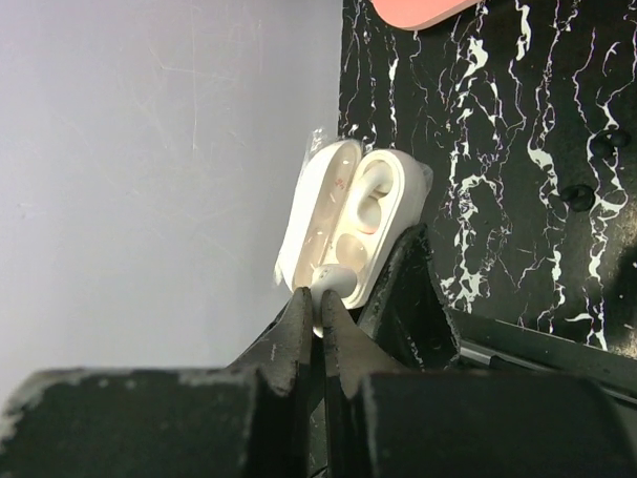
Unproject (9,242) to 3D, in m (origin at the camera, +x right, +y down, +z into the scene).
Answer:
(-0.346, 0.004, 0.459)

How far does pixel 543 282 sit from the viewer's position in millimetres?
406

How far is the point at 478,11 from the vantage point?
17.76 inches

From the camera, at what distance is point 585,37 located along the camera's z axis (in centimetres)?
36.9

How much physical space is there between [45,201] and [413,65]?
0.474m

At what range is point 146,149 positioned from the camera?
1.738 ft

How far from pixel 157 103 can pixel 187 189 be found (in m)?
0.115

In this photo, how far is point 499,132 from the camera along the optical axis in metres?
0.437

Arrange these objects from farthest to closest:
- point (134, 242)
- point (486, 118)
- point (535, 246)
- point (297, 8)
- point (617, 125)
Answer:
point (297, 8) > point (134, 242) > point (486, 118) > point (535, 246) > point (617, 125)

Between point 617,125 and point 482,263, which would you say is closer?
point 617,125

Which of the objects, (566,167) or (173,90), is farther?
(173,90)

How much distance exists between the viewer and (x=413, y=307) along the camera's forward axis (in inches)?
6.87

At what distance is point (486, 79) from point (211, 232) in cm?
40.4

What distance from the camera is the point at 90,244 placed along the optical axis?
0.507 meters

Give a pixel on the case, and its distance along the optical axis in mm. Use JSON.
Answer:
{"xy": [353, 213], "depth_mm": 155}

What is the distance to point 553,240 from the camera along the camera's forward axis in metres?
0.396

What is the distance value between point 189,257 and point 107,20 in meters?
0.306

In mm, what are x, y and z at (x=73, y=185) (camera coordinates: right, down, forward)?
(-290, -63, 488)
